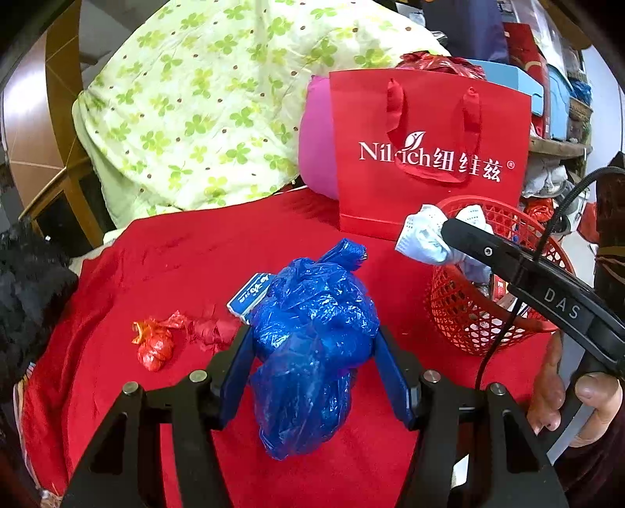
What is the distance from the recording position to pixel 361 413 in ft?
0.78

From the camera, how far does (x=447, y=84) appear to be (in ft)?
0.78

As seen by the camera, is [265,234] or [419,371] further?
[265,234]

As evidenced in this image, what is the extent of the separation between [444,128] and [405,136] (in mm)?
70

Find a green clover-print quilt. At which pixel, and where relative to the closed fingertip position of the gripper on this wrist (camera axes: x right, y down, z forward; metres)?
[203,97], offset (-0.443, -0.732, 0.592)

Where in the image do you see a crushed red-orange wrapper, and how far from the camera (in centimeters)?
[154, 344], 32.1 centimeters

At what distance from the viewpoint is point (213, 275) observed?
484 millimetres

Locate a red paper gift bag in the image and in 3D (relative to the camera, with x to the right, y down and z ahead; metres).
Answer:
(429, 156), at (0.197, -0.187, 0.333)

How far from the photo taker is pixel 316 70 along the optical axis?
0.57m

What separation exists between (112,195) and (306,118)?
0.92 metres

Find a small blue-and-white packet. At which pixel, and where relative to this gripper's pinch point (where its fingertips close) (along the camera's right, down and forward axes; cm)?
[250,294], offset (-9.5, 0.7, 23.0)

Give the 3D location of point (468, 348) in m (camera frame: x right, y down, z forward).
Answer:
(0.211, 0.108, 0.258)

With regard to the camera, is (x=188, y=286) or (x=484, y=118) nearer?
(x=484, y=118)

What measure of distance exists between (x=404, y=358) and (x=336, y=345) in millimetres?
30

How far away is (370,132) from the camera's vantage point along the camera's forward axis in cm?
35.3

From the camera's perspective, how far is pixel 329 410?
0.10m

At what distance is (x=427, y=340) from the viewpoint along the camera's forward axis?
293 millimetres

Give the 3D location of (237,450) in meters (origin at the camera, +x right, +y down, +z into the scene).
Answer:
(-0.090, 0.219, 0.215)

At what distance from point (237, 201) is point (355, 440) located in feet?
2.68

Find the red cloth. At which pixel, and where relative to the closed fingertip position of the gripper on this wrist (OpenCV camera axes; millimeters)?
[234,242], offset (-189, -96, 429)

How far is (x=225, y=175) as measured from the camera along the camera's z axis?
0.82 meters

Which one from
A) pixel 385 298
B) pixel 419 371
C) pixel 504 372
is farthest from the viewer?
pixel 385 298

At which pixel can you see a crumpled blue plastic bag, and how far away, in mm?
(312, 335), 101 mm
